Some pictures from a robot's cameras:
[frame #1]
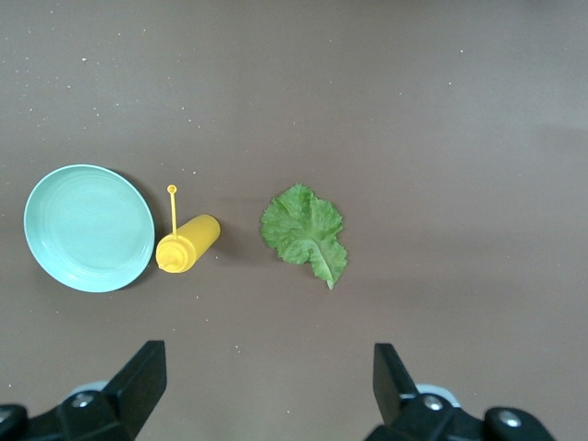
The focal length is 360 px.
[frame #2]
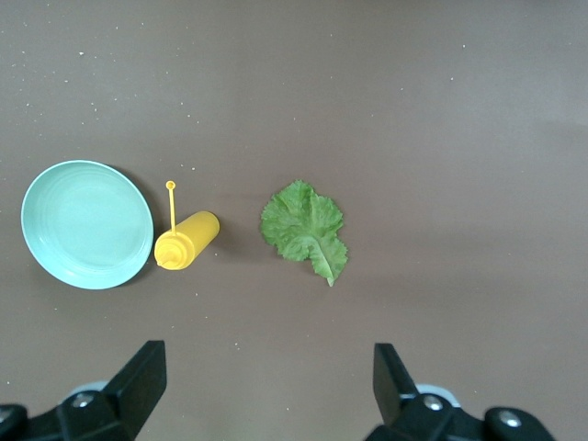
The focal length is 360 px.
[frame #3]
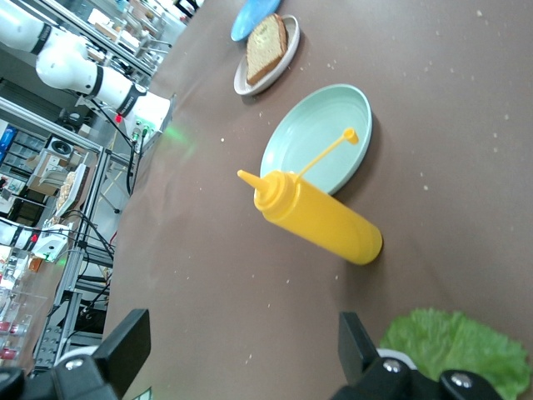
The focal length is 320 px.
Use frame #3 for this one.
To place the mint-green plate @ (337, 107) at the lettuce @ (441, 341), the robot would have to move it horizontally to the right in the image.
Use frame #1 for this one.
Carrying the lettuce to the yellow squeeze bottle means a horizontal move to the left in the frame.
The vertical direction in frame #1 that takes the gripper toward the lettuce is up.
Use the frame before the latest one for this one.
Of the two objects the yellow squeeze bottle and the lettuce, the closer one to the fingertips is the yellow squeeze bottle.
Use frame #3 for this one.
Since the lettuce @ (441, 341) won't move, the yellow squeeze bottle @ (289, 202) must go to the right in the image to meet it.
